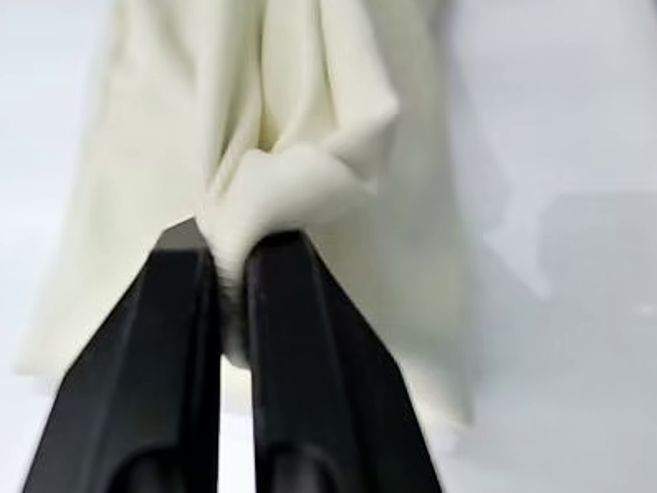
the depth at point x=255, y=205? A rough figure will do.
8 centimetres
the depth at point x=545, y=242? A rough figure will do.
20 centimetres
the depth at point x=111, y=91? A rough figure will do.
26 centimetres
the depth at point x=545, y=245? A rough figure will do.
20 centimetres
